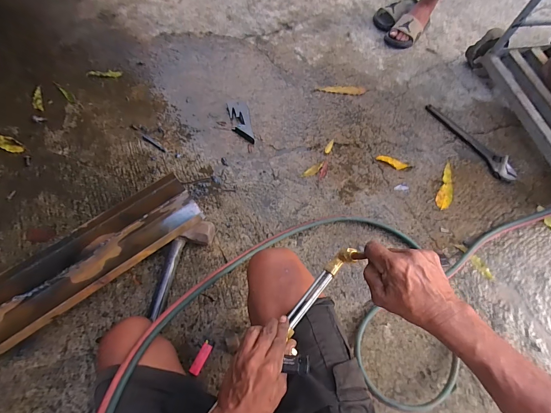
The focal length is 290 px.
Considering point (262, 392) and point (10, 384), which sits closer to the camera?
point (262, 392)

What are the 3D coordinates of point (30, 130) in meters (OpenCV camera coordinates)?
(-0.733, -0.228, 0.881)

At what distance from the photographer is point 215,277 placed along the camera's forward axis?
0.683 m

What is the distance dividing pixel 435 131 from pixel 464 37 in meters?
0.518

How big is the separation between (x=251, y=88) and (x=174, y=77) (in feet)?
0.886

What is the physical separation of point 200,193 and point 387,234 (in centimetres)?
55.0

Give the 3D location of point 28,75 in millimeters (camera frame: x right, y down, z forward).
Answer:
(-797, -423, 953)

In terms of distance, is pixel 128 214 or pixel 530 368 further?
pixel 128 214

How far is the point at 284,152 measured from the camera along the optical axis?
93.3 cm

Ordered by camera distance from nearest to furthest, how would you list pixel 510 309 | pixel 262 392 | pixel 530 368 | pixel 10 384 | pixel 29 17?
pixel 530 368, pixel 262 392, pixel 10 384, pixel 510 309, pixel 29 17

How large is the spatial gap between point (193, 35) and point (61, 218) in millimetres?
800

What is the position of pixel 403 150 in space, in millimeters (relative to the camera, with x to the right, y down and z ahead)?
(420, -183, 956)

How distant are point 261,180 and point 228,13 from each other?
760 millimetres

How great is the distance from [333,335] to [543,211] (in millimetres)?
855

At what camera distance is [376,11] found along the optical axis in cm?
121.7

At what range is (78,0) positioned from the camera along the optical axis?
112.5 centimetres

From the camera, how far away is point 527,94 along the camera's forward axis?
98.0cm

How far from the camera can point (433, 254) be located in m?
0.370

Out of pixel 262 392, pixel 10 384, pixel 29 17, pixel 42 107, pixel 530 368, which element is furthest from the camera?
pixel 29 17

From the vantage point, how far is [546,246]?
0.842m

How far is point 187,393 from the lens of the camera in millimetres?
486

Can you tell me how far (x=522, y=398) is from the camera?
0.274 m

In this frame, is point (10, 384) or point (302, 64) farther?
point (302, 64)
